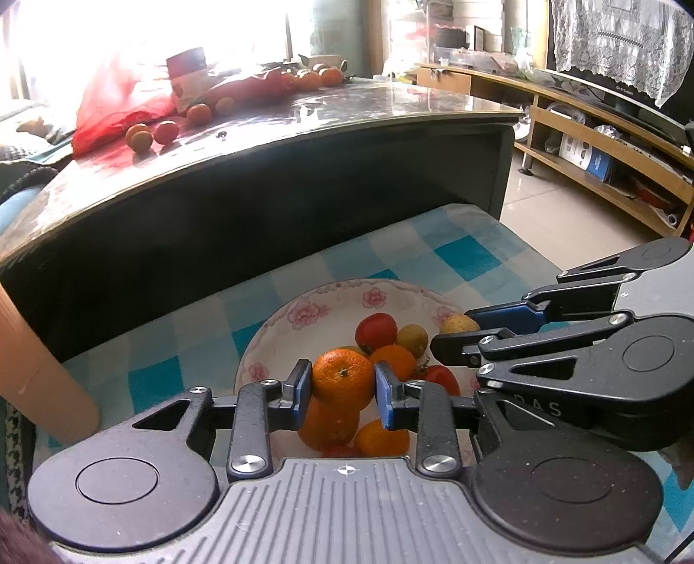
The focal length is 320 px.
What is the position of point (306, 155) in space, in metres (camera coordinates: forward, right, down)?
(0.250, -0.033, -0.114)

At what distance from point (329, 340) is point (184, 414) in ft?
0.55

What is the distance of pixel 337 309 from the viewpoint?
0.855ft

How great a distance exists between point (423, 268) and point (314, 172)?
13.9cm

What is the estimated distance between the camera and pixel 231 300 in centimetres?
29.5

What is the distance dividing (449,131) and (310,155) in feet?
0.50

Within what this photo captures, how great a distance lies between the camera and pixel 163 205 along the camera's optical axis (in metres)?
0.22

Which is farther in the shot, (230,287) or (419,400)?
(230,287)

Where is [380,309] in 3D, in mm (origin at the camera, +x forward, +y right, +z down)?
(262, 28, 13)

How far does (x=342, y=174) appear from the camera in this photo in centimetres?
28.2

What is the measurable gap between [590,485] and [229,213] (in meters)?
0.28

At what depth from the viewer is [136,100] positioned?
1.444 ft

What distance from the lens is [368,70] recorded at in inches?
89.02

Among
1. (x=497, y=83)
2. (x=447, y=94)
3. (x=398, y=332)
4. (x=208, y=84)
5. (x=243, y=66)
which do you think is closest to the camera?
(x=398, y=332)

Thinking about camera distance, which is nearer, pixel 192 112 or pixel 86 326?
pixel 86 326

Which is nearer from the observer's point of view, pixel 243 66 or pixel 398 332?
pixel 398 332

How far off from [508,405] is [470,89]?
5.177ft

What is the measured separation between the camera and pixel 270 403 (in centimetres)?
10.3

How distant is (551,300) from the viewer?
140mm

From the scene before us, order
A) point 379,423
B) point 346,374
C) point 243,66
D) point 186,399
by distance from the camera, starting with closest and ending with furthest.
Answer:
point 186,399 → point 346,374 → point 379,423 → point 243,66

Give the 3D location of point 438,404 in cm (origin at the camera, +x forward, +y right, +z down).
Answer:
(9.0, 2.7, 3.3)

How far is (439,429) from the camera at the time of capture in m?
0.07

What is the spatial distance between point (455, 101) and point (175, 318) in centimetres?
40.1
